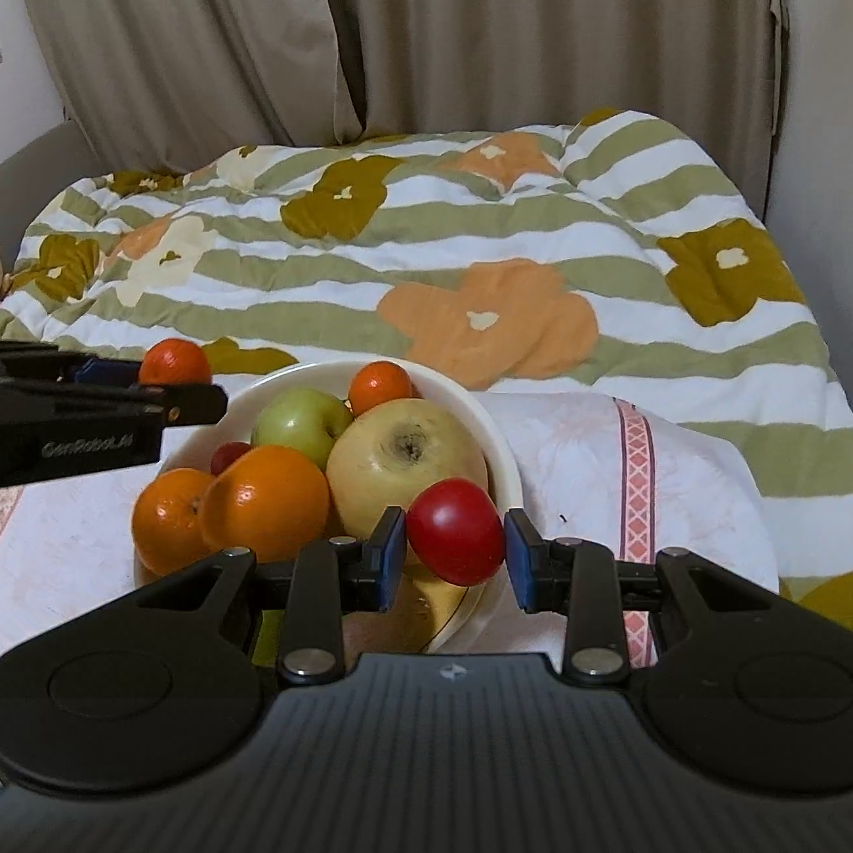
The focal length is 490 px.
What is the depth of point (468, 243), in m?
0.684
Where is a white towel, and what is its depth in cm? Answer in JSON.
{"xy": [609, 473], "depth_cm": 24.0}
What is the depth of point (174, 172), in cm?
129.8
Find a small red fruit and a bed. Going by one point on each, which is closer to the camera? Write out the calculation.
Small red fruit: pixel (457, 530), depth ≈ 13.3 cm
Bed: pixel (510, 217), depth ≈ 68.7 cm
Depths: 13.3 < 68.7
Answer: small red fruit
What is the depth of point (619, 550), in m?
0.215
